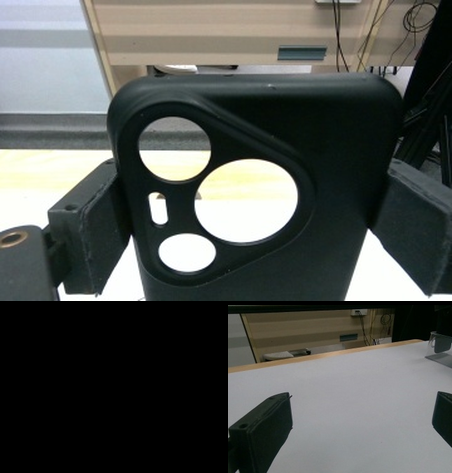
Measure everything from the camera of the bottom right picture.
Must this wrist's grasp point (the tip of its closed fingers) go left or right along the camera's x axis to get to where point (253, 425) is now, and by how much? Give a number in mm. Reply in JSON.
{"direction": "left", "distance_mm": 48}

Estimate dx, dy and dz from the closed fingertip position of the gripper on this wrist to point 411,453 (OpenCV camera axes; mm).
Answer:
(72, 71, 66)

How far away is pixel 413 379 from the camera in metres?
0.335

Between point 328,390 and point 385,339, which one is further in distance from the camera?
point 385,339

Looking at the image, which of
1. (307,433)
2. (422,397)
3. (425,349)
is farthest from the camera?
(425,349)

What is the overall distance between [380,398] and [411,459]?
0.122 meters

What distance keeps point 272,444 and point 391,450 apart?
0.155 meters

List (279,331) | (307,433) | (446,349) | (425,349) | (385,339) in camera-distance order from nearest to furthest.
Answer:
(307,433)
(446,349)
(425,349)
(279,331)
(385,339)

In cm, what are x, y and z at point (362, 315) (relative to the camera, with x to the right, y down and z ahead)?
(23.4, -75.0, 154.5)

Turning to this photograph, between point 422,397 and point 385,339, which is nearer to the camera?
point 422,397

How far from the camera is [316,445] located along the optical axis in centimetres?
19.3

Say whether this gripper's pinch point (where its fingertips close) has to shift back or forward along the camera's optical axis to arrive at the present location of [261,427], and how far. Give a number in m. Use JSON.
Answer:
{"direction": "back", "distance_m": 0.050}

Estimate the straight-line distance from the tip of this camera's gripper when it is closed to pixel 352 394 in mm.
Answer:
174

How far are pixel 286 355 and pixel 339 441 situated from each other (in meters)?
1.811

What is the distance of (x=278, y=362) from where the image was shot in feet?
1.537

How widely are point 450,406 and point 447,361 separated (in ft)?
1.307

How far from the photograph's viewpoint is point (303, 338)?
1.418 m

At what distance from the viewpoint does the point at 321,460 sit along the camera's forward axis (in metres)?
0.175

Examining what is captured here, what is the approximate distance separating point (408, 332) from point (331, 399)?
138.6cm

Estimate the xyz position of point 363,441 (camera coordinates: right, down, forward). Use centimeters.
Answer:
(3.1, 6.8, 19.5)

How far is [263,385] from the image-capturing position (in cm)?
31.7

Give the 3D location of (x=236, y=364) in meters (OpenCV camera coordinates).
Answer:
(-0.837, -0.202, 1.260)

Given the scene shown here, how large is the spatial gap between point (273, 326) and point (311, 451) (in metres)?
1.334

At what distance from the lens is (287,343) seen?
138.5 cm

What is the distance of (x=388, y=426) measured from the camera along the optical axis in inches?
8.53

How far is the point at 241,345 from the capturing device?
1212mm

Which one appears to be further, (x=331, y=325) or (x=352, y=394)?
(x=331, y=325)
